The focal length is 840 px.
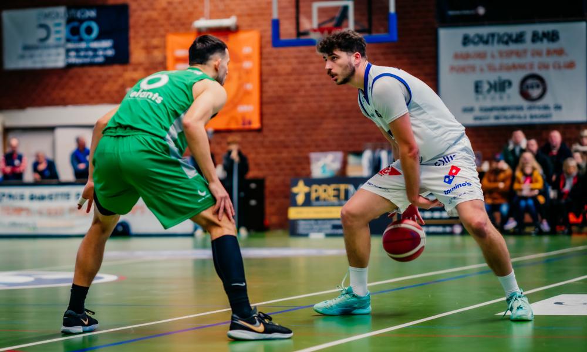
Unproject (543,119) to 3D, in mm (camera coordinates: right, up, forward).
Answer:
(6020, 1348, 20156)

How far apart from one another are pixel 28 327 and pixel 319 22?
13.6 m

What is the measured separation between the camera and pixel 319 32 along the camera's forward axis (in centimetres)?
1753

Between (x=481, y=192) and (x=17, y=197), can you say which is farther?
(x=17, y=197)

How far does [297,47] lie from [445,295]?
49.5 ft

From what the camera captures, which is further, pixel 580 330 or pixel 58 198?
pixel 58 198

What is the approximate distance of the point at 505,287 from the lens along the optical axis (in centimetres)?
555

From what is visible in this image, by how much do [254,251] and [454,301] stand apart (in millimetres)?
6822

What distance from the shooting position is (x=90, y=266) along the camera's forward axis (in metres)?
5.37

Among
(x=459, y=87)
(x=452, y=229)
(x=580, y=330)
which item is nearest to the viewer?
(x=580, y=330)

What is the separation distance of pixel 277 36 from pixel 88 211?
1190cm

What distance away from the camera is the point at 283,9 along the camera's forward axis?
813 inches

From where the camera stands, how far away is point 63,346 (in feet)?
15.8

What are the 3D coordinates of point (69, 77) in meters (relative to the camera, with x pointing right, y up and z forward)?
(-6.07, 2.66, 22.70)

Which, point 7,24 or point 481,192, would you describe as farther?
point 7,24

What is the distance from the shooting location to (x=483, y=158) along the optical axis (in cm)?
2052

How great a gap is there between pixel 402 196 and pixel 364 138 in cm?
1526

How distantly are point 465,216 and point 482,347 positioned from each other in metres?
1.12

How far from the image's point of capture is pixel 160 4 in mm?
22016

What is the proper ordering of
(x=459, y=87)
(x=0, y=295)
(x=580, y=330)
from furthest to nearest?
(x=459, y=87)
(x=0, y=295)
(x=580, y=330)

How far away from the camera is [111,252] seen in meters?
13.5

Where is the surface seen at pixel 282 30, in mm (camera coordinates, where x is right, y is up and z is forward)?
(-263, 3529, 20281)

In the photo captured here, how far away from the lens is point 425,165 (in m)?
5.71
